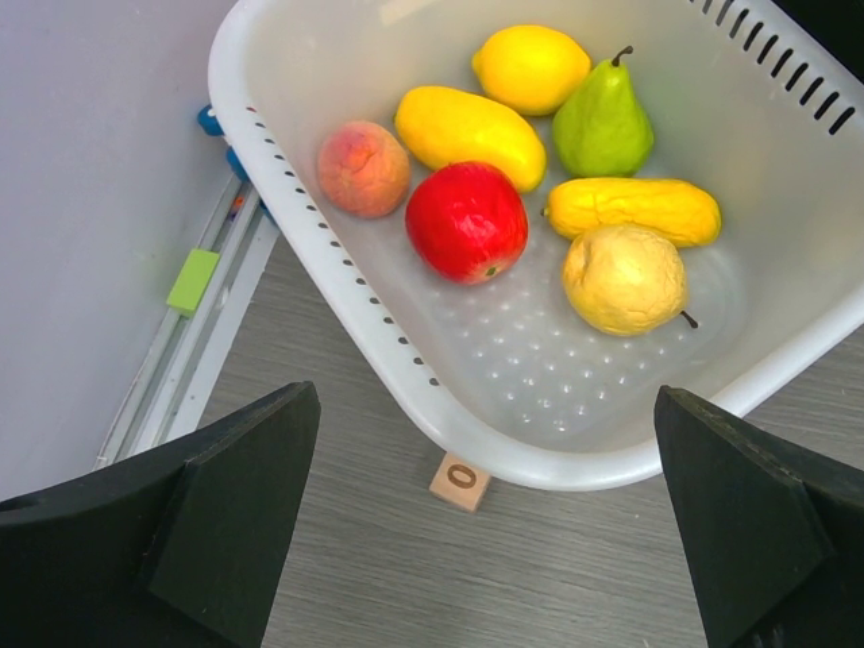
Query: One statement says the green pear is right of the image centre; another says it is left. Which should be rejected, the second or the first?
Result: the second
Query: If someone looked at this image through the back of the sheet, on which side of the yellow fruit at (x=458, y=127) would they see the green pear, right or left?
Result: left
